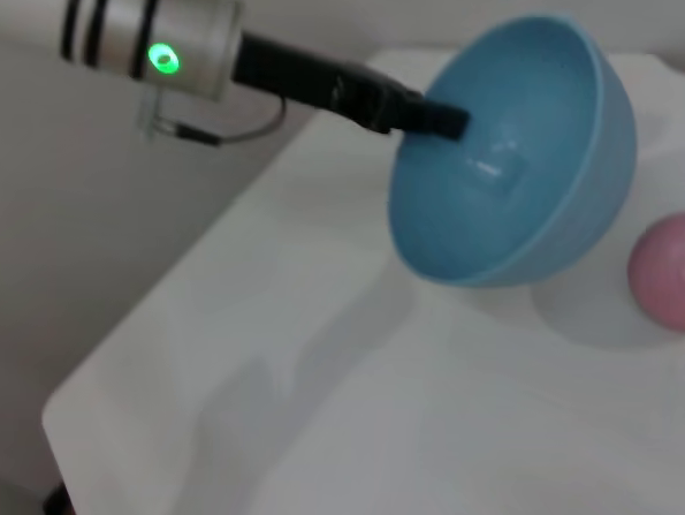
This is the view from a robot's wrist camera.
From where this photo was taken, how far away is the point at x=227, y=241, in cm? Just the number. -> 74.0
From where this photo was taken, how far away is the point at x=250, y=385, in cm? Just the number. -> 57.1
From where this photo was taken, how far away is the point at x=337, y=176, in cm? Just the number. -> 69.4
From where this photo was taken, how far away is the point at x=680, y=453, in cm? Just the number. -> 34.6
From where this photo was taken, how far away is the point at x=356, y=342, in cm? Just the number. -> 53.0
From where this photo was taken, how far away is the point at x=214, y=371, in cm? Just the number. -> 61.1
